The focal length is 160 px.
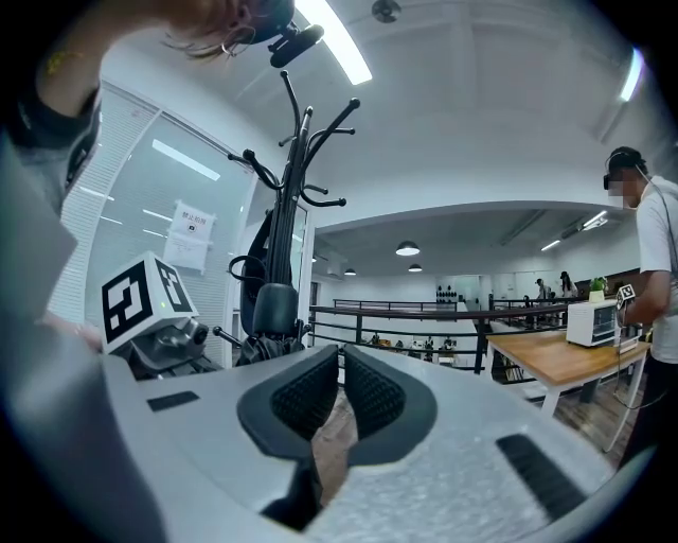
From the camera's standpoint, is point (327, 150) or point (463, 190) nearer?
point (463, 190)

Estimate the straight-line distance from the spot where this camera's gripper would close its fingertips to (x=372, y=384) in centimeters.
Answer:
4.2

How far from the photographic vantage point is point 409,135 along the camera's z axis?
184.9 cm

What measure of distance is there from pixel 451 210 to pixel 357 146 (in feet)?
5.654

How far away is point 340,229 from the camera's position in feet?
7.809

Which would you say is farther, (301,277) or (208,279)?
(301,277)

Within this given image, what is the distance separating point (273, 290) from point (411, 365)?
0.412 feet

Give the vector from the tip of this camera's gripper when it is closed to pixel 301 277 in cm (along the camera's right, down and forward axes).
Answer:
(-53.2, 7.8, 198.9)

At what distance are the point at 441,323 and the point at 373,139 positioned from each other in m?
5.612

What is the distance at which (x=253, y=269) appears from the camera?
12.84 inches

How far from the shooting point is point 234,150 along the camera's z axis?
1178mm

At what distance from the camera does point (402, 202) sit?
184.2cm

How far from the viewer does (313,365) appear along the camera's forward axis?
8.0cm

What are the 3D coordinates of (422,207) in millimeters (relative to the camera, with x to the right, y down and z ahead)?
(954, -713, 1711)

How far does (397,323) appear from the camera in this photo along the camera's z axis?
5.026 meters

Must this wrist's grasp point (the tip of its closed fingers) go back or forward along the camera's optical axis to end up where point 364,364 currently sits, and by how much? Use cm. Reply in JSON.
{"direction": "back", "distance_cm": 2.6}

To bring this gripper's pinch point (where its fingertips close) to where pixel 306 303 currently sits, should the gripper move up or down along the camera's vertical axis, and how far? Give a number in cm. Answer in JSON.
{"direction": "down", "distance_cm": 44.0}

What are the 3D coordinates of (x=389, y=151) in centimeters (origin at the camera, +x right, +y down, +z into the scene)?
(70.7, -172.7, 201.2)

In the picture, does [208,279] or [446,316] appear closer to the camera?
[208,279]

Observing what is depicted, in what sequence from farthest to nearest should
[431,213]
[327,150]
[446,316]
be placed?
[327,150], [431,213], [446,316]

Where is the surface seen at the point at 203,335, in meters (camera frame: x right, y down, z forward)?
(-0.138, 0.068, 0.123)

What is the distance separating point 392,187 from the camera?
6.366ft

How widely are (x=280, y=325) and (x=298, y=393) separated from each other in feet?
0.242

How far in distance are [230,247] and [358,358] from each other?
5.102 feet

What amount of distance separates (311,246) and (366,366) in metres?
2.289

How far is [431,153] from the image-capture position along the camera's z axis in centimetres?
172.5

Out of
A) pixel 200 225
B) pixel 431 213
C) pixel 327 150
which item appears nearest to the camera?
pixel 200 225
